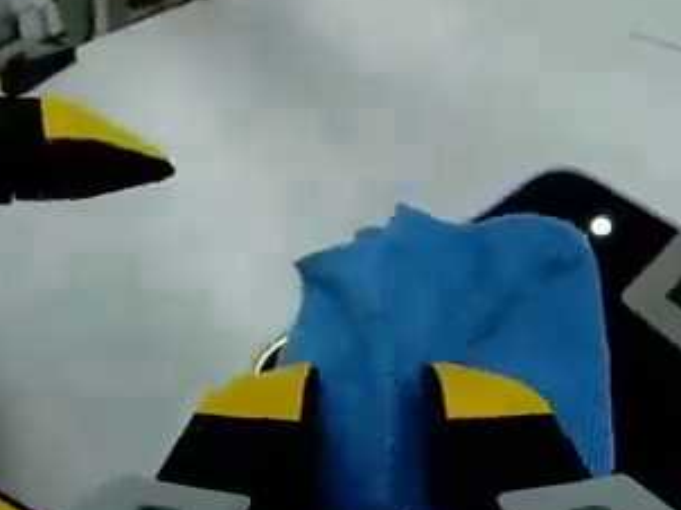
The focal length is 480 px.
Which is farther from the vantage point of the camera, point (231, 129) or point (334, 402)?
point (231, 129)

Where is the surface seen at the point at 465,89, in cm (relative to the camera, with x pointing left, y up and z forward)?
(-7.5, 9.7, 26.5)

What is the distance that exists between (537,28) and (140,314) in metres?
0.335

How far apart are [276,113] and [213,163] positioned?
54mm

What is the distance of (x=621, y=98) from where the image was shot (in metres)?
0.234

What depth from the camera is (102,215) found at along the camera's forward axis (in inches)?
9.20

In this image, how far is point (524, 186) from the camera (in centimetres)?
19.1

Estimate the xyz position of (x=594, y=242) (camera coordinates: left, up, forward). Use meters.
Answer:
(-0.096, 0.001, 0.163)

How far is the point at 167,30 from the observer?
45.5 centimetres

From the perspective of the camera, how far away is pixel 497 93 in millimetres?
257

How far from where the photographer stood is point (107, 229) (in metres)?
0.225

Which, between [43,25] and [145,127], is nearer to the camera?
[145,127]

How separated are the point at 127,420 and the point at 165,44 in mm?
391

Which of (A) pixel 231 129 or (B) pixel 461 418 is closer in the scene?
(B) pixel 461 418

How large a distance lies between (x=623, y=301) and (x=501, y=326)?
2.18 inches

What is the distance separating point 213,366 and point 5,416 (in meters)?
0.095

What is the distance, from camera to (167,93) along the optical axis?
1.077 ft

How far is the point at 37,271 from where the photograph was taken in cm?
21.0

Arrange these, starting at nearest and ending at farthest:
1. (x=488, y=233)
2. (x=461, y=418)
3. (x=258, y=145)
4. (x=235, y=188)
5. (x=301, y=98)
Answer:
(x=461, y=418)
(x=488, y=233)
(x=235, y=188)
(x=258, y=145)
(x=301, y=98)

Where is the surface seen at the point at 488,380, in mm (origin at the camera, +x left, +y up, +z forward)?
(-33, -30, 104)

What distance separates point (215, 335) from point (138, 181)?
2.43 inches

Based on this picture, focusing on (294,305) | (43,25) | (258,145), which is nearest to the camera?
(294,305)

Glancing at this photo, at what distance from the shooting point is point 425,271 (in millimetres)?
140
